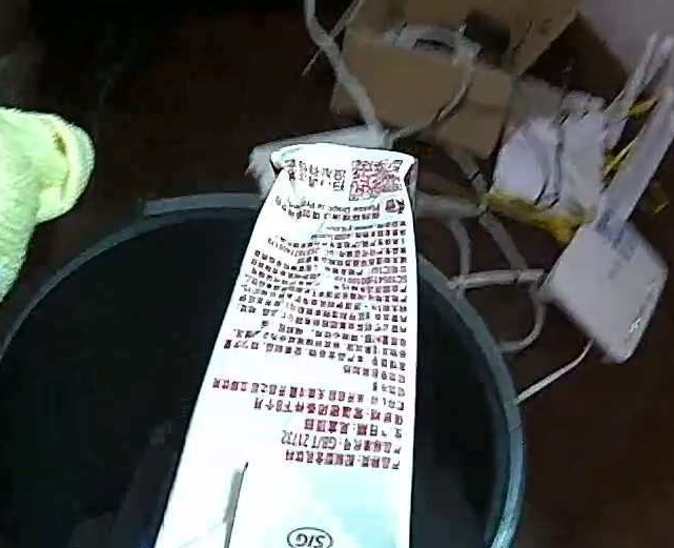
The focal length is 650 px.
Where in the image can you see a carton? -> 319,407
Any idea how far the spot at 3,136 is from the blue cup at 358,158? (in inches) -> I don't see the blue cup anywhere in the frame.
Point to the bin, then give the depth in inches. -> 99,373, 13.7 inches
